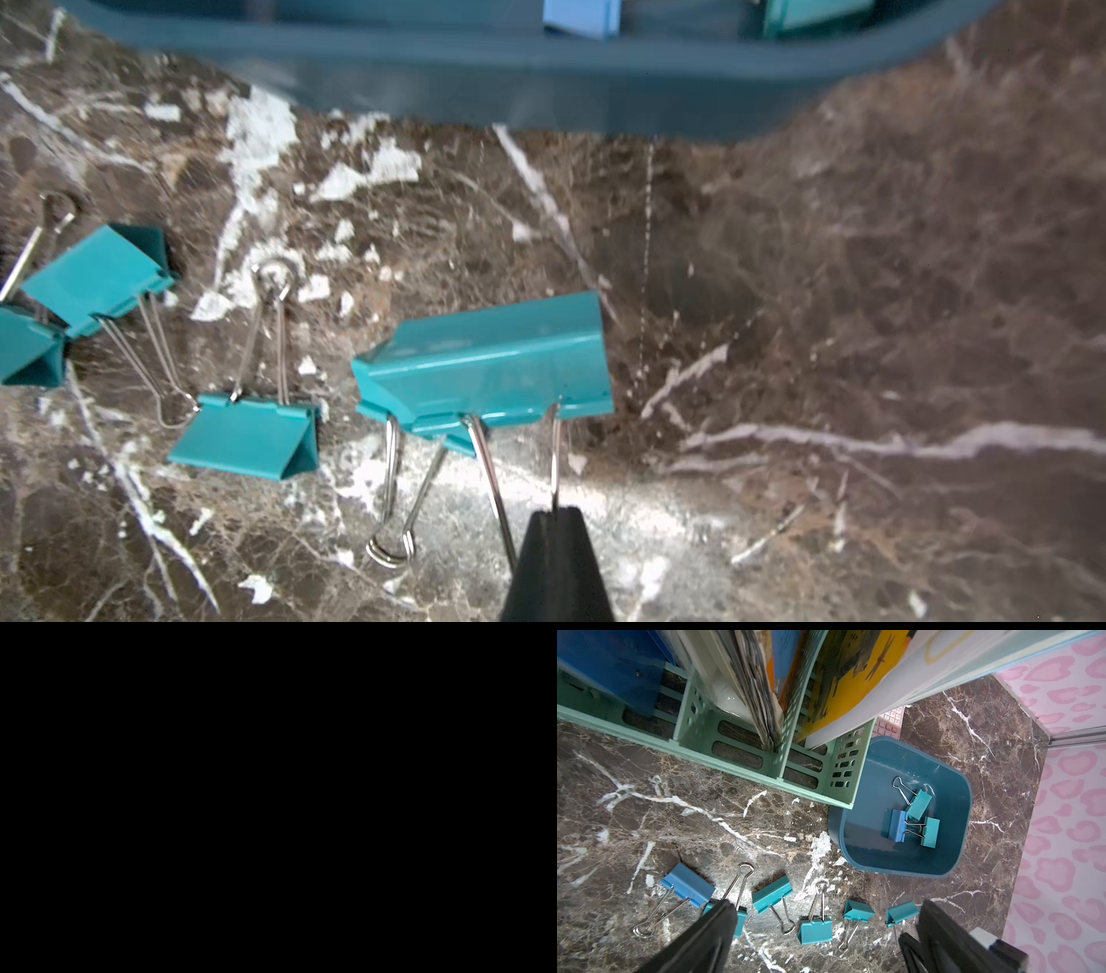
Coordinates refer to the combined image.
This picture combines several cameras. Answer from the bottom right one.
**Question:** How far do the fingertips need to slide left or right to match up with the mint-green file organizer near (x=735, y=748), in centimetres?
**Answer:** left 11.0 cm

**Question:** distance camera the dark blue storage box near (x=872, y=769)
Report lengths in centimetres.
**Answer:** 31.7 cm

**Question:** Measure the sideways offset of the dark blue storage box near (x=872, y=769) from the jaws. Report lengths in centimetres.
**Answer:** right 7.7 cm

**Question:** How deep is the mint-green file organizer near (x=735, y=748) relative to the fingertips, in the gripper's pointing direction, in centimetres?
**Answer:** 17.5 cm

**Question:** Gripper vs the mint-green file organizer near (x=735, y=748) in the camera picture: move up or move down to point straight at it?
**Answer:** up

